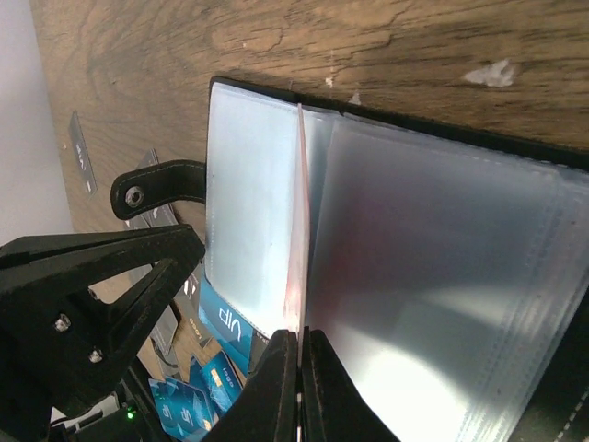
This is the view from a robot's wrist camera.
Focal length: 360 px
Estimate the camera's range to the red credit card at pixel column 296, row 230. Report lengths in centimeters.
Roughly 12.7 centimeters.
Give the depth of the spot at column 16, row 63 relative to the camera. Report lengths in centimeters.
Approximately 47.5 centimeters.
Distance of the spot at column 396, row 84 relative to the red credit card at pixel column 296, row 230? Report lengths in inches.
Straight line: 2.2 inches.
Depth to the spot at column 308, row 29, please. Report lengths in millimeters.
It's 113 millimeters away.
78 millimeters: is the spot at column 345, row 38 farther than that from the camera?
yes
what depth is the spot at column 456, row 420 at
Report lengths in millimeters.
The camera is 94 millimeters from the spot at column 456, row 420.
